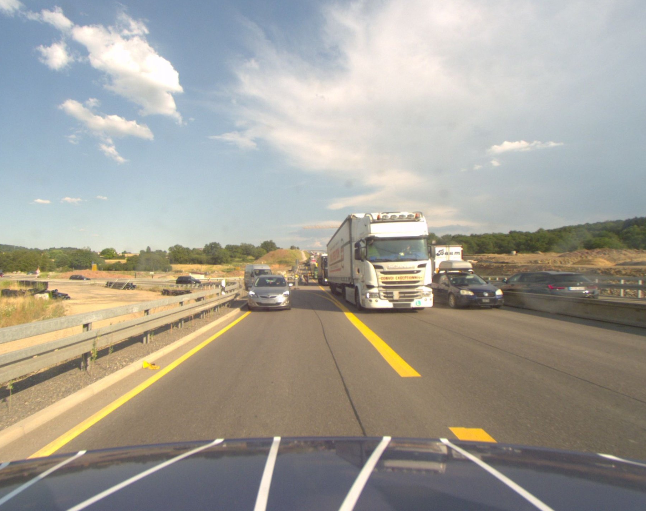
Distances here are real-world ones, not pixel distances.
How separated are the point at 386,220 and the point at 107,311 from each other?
18015 mm

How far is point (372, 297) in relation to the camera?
12.1 m

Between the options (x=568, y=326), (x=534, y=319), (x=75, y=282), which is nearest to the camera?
(x=568, y=326)

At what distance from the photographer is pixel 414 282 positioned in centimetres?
1205

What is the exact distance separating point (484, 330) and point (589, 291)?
16.5ft

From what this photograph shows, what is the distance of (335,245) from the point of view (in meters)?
21.5

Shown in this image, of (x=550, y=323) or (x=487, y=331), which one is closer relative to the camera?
(x=487, y=331)

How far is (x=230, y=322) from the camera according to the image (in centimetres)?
1040

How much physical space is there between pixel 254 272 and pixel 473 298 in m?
20.6

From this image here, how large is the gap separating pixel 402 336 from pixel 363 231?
5.28 meters

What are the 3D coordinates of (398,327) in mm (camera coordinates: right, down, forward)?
(2133, 2104, 9817)

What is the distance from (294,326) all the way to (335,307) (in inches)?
214

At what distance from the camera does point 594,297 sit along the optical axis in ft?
38.5

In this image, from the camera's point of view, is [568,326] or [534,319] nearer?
[568,326]

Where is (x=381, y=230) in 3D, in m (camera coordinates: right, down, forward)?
(2.02, -0.90, 12.28)

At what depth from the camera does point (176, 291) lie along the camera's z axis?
37024 mm

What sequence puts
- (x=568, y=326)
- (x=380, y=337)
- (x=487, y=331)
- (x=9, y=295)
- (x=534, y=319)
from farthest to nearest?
(x=9, y=295) > (x=534, y=319) > (x=568, y=326) > (x=487, y=331) > (x=380, y=337)

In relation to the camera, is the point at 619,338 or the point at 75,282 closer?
the point at 619,338

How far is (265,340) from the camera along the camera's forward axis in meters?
7.77

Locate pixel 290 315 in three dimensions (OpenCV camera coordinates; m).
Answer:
(-1.35, 2.31, 12.45)

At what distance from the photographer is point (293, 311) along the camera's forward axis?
532 inches

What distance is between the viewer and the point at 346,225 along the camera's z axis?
15960 millimetres

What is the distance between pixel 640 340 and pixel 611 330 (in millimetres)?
1220
